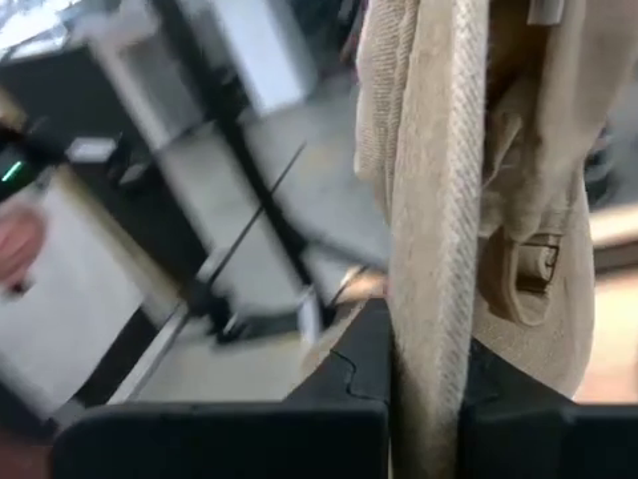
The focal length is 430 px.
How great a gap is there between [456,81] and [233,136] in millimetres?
655

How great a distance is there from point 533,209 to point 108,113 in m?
3.261

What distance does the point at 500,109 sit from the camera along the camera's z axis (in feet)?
0.358

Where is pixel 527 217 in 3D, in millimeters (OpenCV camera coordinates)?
(61, -6, 121)

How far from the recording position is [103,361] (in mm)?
2373

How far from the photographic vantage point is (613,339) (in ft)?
1.927

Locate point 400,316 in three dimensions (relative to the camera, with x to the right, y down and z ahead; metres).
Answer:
(0.016, 0.015, 0.084)

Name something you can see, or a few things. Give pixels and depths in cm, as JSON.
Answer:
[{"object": "fabric", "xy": [457, 200], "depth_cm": 6.6}]

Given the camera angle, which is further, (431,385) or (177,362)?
(177,362)

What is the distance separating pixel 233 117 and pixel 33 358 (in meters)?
1.940

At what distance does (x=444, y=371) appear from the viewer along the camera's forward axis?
0.067m

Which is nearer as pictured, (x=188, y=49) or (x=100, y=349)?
(x=188, y=49)

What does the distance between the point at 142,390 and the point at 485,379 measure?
2746mm

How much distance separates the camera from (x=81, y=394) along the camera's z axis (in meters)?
2.231

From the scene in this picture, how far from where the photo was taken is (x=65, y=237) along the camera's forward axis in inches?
91.09

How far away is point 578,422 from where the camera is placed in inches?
1.28

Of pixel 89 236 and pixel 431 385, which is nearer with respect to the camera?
pixel 431 385

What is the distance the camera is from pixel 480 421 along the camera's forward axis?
53 millimetres
